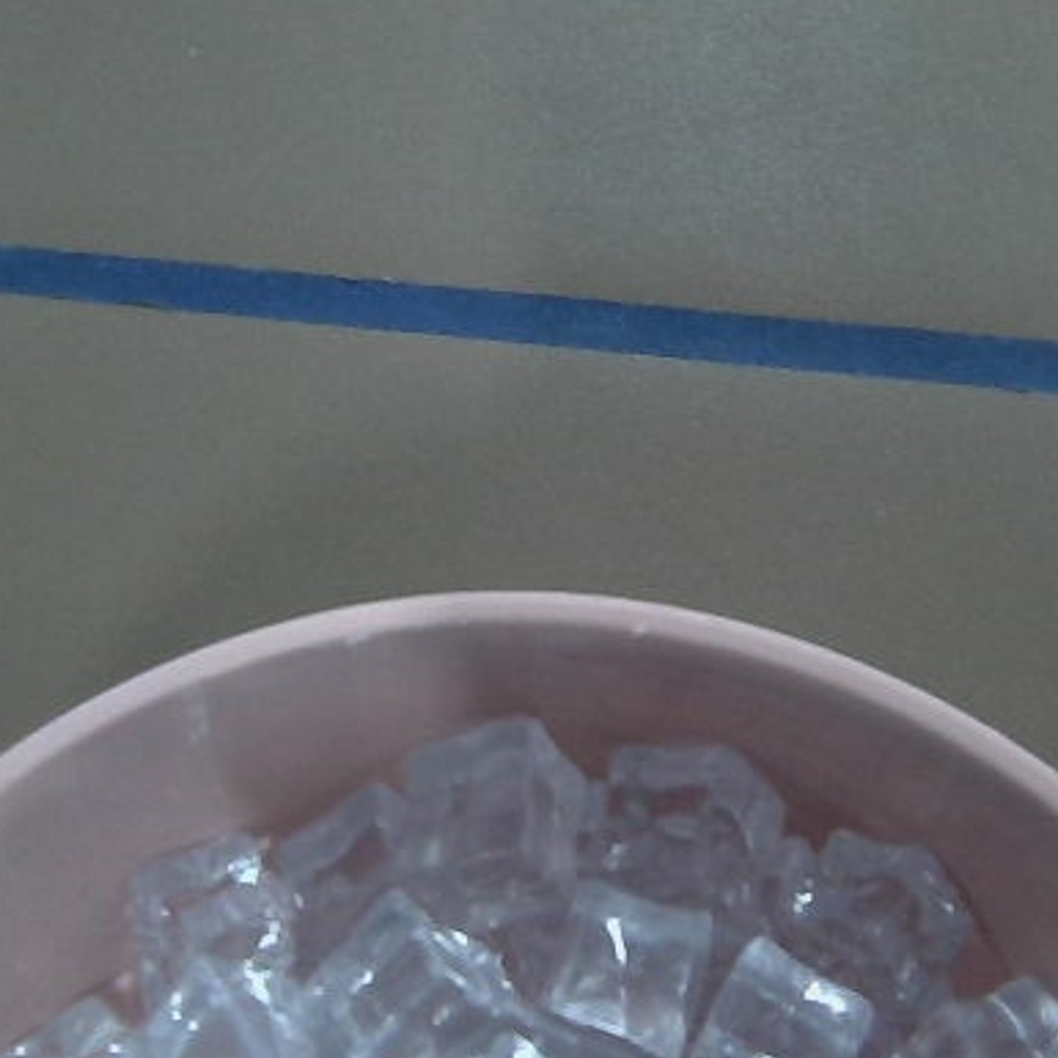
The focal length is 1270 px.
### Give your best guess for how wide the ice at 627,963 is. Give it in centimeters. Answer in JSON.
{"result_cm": 2.0}

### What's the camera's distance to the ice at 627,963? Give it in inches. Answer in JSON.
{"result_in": 7.1}

